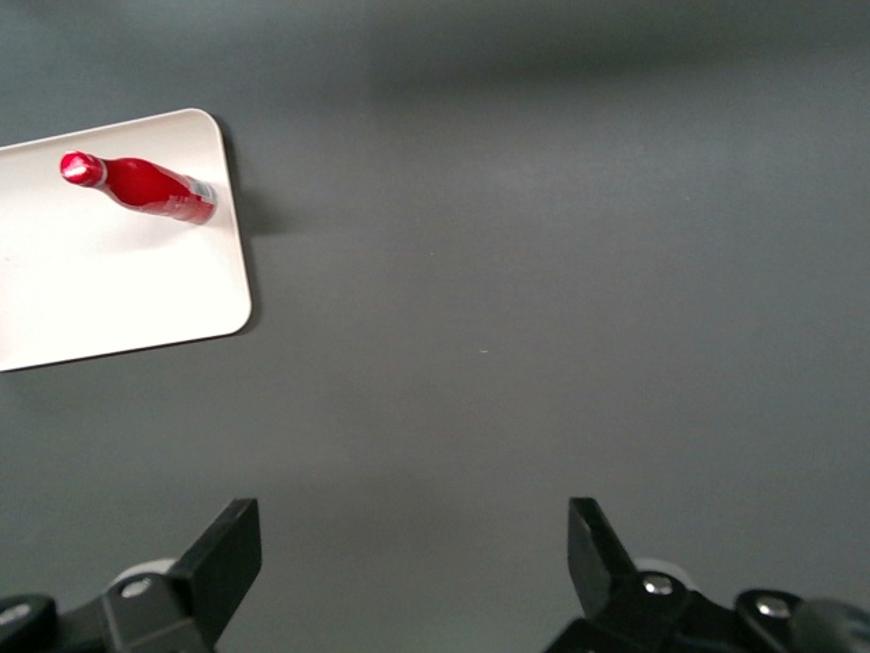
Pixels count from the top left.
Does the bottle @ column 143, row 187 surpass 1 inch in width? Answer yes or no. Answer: Yes
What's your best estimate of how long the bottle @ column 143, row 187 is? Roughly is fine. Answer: 7 inches
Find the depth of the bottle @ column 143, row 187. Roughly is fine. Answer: 19 inches
